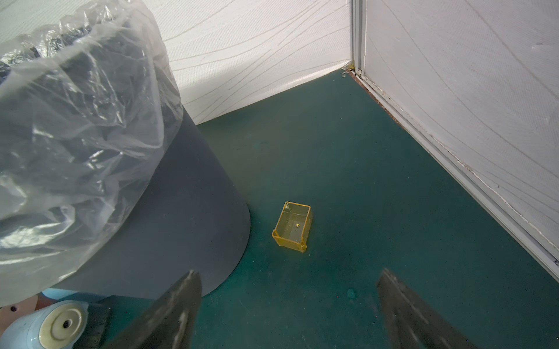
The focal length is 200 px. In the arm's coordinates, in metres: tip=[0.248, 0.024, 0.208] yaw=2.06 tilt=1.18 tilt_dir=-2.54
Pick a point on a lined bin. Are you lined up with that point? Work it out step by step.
Lined bin: pixel (180, 226)
Going straight down, the gripper lands at: (327, 321)
Gap right in the picture: about -0.129 m
Gap up in the picture: about 0.065 m
Picture right, in the arm's axes = (cos(yaw), sin(yaw)) = (cos(2.06), sin(2.06)) = (-0.470, 0.883)
Picture up, in the arm's axes = (-sin(yaw), cos(yaw)) = (-0.883, -0.470)
Move = gap right * picture right + gap up * picture up = -0.129 * (-0.470, 0.883) + 0.065 * (-0.883, -0.470) = (0.003, -0.144) m
New position = tip + move = (0.248, 0.024) + (0.003, -0.144) = (0.251, -0.120) m
Length of the move = sqrt(0.003^2 + (-0.144)^2) = 0.144 m
Lined up (within 0.02 m)? 0.144 >= 0.02, so no
